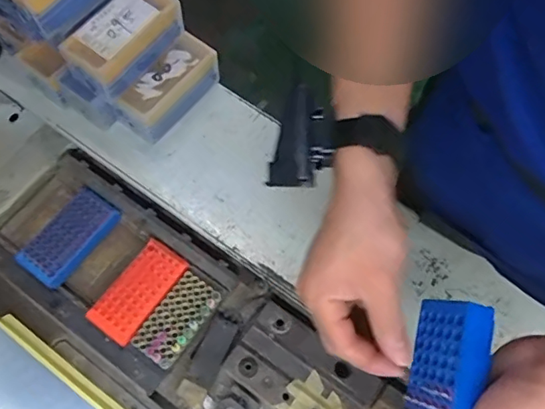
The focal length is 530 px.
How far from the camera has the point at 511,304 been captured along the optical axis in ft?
1.842

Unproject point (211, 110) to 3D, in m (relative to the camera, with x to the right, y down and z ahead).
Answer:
(-0.075, -0.115, 0.642)

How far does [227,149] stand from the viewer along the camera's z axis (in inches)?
24.48

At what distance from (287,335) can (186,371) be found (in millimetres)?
117

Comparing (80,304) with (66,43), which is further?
(80,304)

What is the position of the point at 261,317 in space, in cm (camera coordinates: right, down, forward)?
(-1.2, 12.7, 59.2)

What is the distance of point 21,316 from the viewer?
58.5 cm

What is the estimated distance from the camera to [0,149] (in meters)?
0.659

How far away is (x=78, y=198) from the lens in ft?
2.070

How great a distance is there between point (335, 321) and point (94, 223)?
0.357 m

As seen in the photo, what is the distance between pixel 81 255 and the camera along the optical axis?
0.614 m

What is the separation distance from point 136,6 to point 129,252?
0.291m

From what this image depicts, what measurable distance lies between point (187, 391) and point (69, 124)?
0.349 meters

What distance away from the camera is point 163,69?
596mm

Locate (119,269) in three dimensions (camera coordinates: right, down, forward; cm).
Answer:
(-19.0, 8.1, 65.2)

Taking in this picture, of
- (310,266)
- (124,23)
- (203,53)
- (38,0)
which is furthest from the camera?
(203,53)

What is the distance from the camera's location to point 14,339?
57.1cm

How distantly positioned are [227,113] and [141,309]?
25.0 centimetres

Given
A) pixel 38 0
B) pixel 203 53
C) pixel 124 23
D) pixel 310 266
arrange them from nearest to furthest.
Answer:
pixel 310 266, pixel 38 0, pixel 124 23, pixel 203 53

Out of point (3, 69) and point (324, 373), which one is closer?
point (324, 373)

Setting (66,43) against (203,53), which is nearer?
(66,43)

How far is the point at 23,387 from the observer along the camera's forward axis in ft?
1.809

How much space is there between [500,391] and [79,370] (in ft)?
1.372
